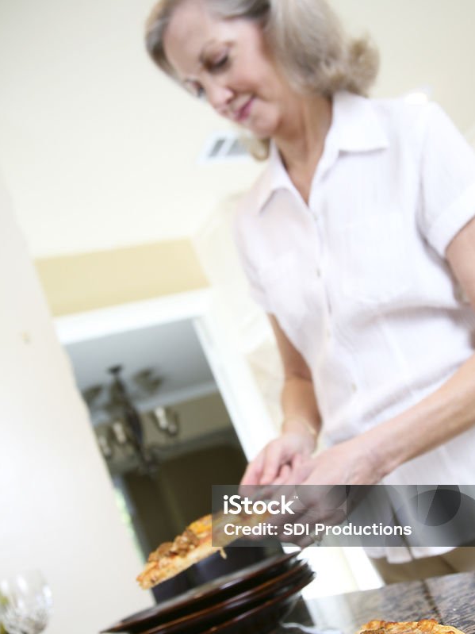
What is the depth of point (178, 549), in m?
0.989
